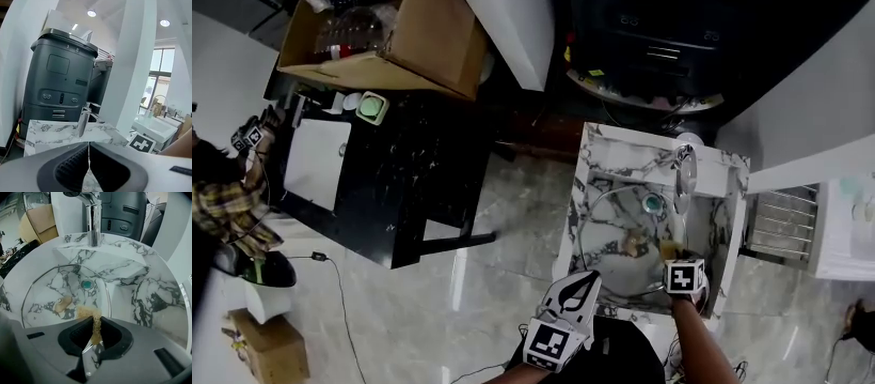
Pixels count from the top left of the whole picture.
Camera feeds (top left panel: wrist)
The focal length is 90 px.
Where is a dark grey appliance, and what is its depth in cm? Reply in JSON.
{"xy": [61, 84], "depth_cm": 66.9}
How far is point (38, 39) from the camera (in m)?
0.566
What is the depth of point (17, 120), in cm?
88.0
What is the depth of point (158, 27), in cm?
318.1
